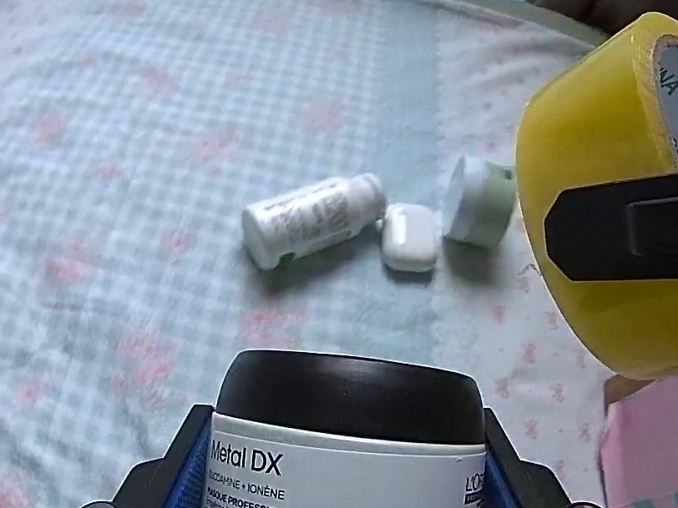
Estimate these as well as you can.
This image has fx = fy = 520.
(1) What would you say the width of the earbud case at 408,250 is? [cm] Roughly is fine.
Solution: I'd say 5 centimeters.
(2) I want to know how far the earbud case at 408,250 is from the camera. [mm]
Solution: Its depth is about 396 millimeters.
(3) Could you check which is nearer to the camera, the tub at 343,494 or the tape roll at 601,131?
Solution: The tub is in front.
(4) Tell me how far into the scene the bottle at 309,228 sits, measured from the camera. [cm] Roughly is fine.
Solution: It's roughly 37 centimeters from the lens.
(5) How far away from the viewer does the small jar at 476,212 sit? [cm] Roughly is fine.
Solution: 38 centimeters from the camera.
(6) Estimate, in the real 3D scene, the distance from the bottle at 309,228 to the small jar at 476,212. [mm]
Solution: Roughly 128 millimeters in a straight line.
